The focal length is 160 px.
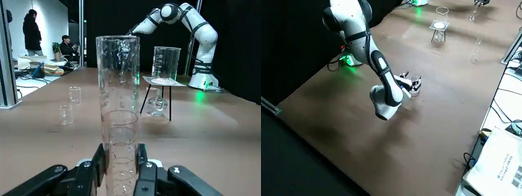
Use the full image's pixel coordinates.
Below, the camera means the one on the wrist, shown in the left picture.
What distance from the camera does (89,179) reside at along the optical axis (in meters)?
0.088

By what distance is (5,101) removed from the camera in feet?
1.760

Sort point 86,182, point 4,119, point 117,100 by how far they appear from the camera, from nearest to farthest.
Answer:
point 86,182 → point 117,100 → point 4,119

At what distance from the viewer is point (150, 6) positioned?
4.945ft

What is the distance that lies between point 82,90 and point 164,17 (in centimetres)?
72.8

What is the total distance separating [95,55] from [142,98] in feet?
3.556

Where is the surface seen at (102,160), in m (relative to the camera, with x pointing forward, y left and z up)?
(0.126, 0.023, -0.048)

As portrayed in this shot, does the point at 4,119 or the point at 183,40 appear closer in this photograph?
the point at 4,119

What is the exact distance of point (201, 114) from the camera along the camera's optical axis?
0.640m

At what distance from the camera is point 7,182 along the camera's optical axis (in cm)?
26.7

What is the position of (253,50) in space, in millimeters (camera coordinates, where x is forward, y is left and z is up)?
(916, -714, 291)

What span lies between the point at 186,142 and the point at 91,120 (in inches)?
11.73

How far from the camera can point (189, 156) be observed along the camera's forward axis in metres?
0.378

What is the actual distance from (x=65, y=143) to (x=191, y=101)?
65.3 centimetres

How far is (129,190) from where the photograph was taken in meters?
0.138

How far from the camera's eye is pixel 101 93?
117mm

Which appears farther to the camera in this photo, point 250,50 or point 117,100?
point 250,50
